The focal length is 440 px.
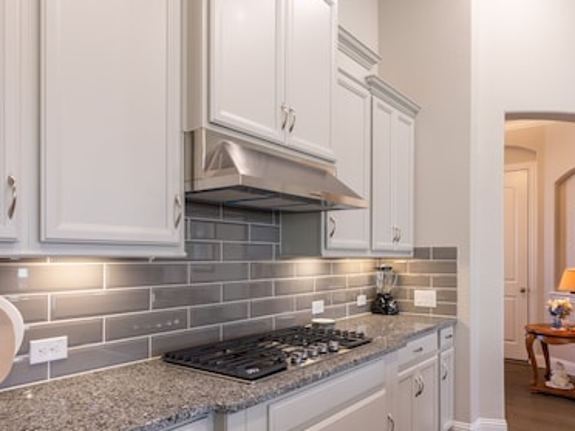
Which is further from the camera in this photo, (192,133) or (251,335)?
(251,335)

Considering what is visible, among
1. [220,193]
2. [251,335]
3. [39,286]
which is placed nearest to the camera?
[39,286]

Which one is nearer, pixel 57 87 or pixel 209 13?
pixel 57 87

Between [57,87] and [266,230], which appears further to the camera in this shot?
[266,230]

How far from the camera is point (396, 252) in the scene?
3.12m

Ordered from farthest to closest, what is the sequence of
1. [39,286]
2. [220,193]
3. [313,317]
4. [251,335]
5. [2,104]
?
1. [313,317]
2. [251,335]
3. [220,193]
4. [39,286]
5. [2,104]

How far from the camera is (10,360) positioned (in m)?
1.37

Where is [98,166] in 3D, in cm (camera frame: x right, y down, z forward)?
(-58, -14, 144)

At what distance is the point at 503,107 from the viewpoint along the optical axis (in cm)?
336

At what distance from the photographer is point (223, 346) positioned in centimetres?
196

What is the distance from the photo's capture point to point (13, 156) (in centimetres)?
125

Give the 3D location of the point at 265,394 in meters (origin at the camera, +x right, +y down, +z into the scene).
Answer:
(-0.07, 0.59, 1.40)

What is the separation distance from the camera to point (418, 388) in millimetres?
2567

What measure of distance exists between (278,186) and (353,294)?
1.69m

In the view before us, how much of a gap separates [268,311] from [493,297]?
1823mm

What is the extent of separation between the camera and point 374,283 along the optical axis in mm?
3416

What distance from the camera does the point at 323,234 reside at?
2.39 meters

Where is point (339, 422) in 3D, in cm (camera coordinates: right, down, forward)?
(22, 87, 177)

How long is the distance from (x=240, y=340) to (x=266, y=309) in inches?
13.5

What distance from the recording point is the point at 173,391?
141cm

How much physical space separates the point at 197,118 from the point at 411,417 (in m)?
2.07

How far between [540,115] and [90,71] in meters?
3.22

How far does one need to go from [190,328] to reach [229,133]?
2.88 ft
